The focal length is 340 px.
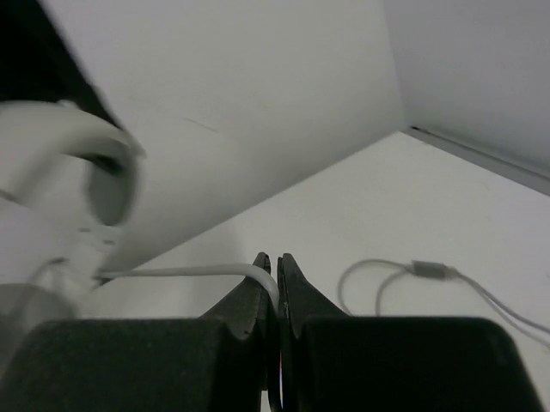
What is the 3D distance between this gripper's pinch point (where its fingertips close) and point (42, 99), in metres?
0.178

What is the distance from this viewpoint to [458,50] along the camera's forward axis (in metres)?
0.538

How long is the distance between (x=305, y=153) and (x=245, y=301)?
27.30 inches

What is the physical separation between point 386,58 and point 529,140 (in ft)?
1.141

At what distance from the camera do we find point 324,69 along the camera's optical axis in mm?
692

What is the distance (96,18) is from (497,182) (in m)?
0.668

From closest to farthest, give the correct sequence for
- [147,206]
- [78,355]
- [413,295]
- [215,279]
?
[78,355] → [413,295] → [215,279] → [147,206]

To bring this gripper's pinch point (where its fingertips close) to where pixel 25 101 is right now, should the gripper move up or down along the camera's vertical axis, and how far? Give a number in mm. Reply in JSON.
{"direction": "up", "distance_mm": 85}

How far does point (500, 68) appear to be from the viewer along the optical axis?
478 millimetres

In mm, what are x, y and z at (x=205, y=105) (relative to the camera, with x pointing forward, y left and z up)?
(662, 144, 203)

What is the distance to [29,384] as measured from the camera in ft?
0.098

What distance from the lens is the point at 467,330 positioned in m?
0.033

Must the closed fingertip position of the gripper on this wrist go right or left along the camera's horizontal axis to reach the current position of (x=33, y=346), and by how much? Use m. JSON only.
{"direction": "left", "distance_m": 0.022}

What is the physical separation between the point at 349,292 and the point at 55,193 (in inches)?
23.62

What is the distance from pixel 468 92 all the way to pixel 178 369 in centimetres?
65.1

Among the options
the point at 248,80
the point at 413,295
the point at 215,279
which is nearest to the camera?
the point at 413,295

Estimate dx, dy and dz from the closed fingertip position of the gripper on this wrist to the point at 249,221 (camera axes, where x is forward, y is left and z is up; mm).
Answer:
(486, 53, -1)

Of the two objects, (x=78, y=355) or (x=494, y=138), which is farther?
(x=494, y=138)

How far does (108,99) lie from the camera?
614 millimetres

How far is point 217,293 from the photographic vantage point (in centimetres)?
50.3

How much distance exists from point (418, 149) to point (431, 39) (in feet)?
0.625

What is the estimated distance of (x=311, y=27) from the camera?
2.128ft

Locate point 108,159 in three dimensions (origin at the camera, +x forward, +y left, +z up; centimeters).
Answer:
(22.8, 11.6, 3.3)

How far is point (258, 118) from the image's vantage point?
27.63 inches

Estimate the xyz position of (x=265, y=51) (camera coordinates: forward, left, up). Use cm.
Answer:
(64.6, 2.5, 30.2)

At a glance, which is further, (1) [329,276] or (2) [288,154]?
(2) [288,154]
